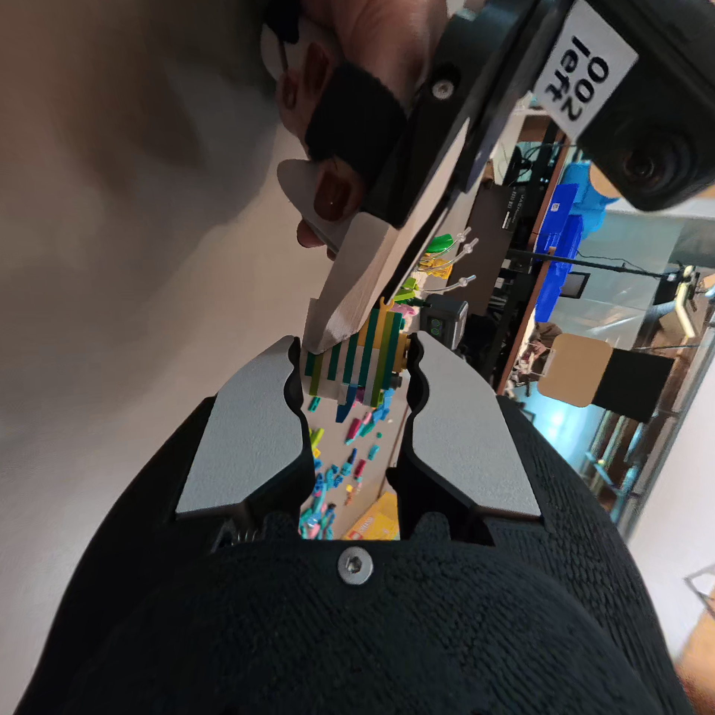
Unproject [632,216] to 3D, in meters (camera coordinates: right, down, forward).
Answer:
(2.838, -1.451, 3.096)

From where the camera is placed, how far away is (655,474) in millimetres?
2985

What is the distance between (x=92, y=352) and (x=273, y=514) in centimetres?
11.2

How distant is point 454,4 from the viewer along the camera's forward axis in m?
0.266

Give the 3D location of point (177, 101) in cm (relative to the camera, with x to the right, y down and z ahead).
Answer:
(-7.0, -10.0, 11.7)

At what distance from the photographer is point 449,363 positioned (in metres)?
0.107

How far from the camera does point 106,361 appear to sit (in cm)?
12.5

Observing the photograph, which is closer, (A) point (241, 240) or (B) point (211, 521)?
(B) point (211, 521)

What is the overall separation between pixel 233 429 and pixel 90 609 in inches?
1.56

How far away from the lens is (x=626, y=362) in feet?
4.412

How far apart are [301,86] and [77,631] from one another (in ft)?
0.543

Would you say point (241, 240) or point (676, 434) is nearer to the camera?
point (241, 240)

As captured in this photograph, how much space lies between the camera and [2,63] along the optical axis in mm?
81

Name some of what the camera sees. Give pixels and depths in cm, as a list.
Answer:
- assembly (367, 356): 12.3 cm

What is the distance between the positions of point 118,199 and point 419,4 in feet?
0.389

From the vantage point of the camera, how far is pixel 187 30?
113mm

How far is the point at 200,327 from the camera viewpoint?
6.17 inches

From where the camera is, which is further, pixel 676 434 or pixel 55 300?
pixel 676 434
